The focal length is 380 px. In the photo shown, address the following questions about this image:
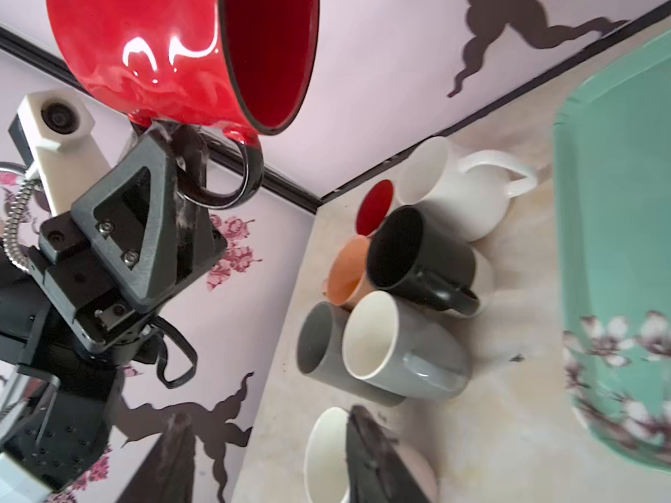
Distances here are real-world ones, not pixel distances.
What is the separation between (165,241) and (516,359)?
1.057ft

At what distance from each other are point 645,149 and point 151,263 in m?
0.382

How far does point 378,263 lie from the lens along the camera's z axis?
43.6 centimetres

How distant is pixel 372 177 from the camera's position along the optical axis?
0.773m

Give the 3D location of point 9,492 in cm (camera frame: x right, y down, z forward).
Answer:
(-24.7, 17.2, 26.2)

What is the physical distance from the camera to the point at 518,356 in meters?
0.373

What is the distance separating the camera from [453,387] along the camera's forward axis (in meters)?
0.362

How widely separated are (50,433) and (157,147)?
0.774 feet

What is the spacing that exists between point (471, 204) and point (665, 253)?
0.484 feet

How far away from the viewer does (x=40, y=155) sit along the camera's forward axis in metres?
0.191

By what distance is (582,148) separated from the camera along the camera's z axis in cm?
39.2

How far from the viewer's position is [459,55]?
0.513 metres

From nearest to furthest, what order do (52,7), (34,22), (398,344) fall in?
(52,7), (398,344), (34,22)

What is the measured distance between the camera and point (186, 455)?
8.5 cm

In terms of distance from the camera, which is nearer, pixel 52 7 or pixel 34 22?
pixel 52 7

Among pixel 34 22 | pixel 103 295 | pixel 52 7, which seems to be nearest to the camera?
pixel 52 7

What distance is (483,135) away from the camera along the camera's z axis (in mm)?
517

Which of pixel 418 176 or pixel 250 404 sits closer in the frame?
pixel 418 176

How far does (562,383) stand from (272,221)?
69.1 cm

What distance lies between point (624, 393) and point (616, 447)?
3.7 centimetres

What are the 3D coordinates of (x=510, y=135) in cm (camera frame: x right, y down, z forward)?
(19.8, -12.9, 47.4)

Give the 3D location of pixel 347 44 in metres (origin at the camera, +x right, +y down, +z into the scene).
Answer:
(0.015, -0.284, 0.536)

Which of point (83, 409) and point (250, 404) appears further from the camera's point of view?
point (250, 404)
